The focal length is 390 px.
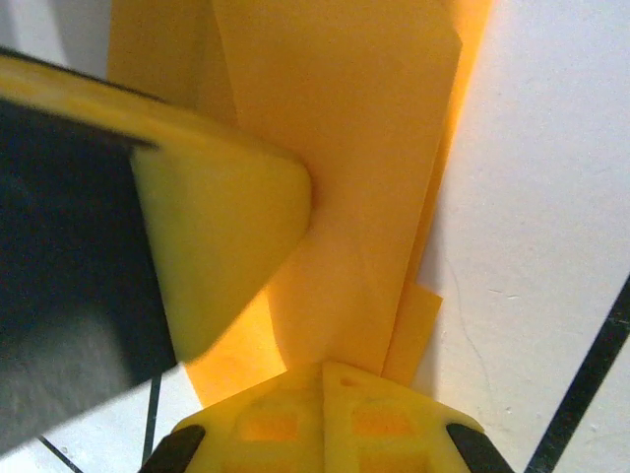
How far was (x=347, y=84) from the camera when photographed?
0.247 ft

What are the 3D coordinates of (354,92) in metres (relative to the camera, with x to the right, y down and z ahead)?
(0.008, -0.029, 0.075)

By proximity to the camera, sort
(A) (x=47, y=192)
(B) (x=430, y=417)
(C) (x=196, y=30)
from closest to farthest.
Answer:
1. (A) (x=47, y=192)
2. (B) (x=430, y=417)
3. (C) (x=196, y=30)

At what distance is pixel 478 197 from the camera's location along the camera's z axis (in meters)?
0.07

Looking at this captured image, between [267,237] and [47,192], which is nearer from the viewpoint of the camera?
[47,192]

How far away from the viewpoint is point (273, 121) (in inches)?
3.33

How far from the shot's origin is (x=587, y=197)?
0.206 feet

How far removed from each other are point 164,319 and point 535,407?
68 millimetres

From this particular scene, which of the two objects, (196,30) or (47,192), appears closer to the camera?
(47,192)

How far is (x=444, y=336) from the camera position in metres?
0.08

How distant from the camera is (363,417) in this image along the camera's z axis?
7.0 centimetres

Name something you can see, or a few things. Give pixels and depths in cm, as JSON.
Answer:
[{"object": "layered paper", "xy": [364, 168], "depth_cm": 7.7}]

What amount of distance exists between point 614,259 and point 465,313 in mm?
26

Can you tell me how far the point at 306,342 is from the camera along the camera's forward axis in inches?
3.71

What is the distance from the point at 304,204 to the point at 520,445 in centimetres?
6.4

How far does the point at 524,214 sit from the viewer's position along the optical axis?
2.65 inches

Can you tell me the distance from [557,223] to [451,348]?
0.101 ft

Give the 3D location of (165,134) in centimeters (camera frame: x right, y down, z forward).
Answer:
(-2.0, -1.4, 5.2)
